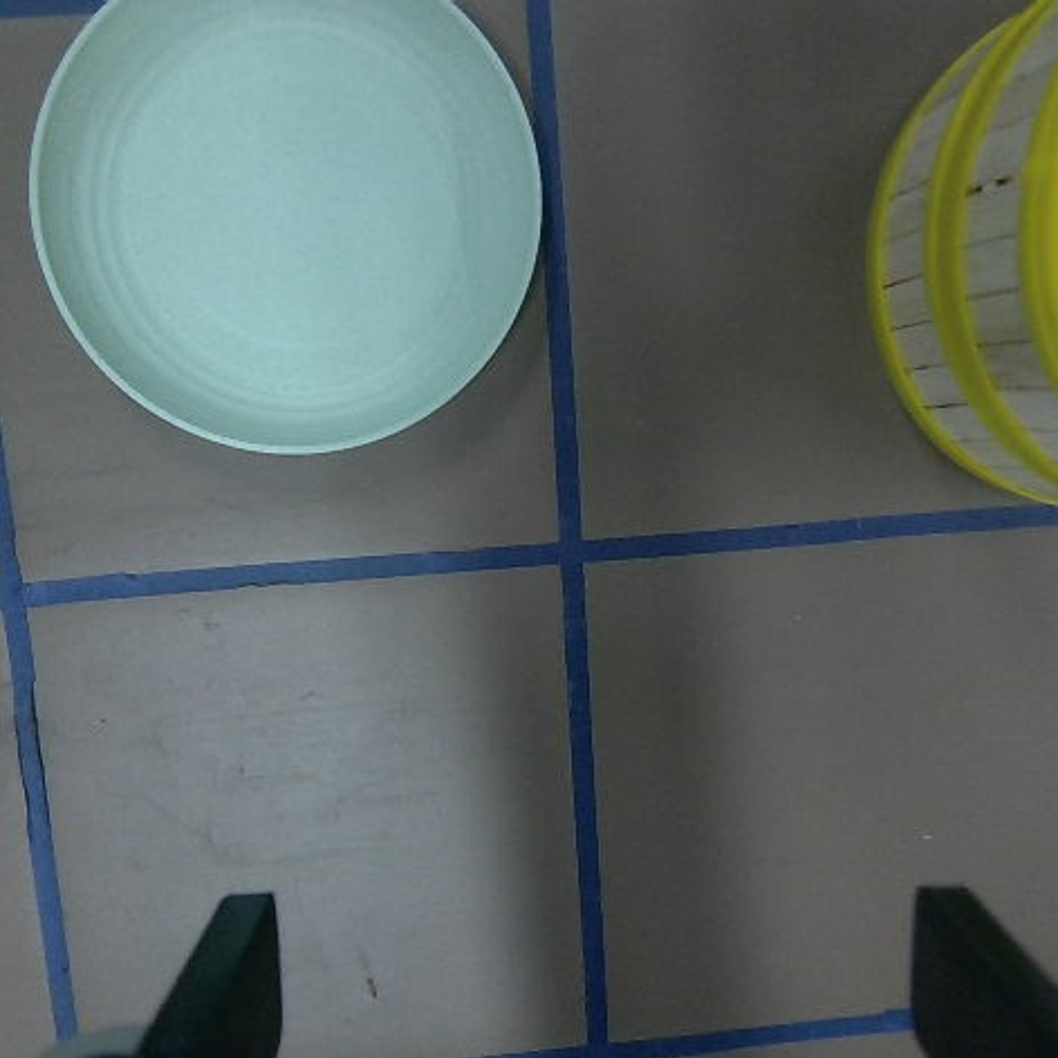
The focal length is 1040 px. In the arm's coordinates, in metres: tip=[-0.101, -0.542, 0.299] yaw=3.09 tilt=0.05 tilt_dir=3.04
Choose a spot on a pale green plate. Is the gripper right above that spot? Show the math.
Pale green plate: pixel (285, 191)
Where the gripper would land: (500, 598)
Offset right in the image ~ -0.087 m
Offset up in the image ~ 0.173 m
Image right, in the arm's axes = (cos(yaw), sin(yaw)) = (cos(3.09), sin(3.09)) = (-0.999, 0.052)
Image up, in the arm's axes = (-sin(yaw), cos(yaw)) = (-0.052, -0.999)
Move = offset right * image right + offset up * image up = -0.087 * (-0.999, 0.052) + 0.173 * (-0.052, -0.999) = (0.078, -0.177) m
New position = tip + move = (-0.101, -0.542) + (0.078, -0.177) = (-0.023, -0.719) m
Length of the move = sqrt(0.078**2 + (-0.177)**2) = 0.193 m
Lined up (within 0.02 m)? 0.193 >= 0.02, so no
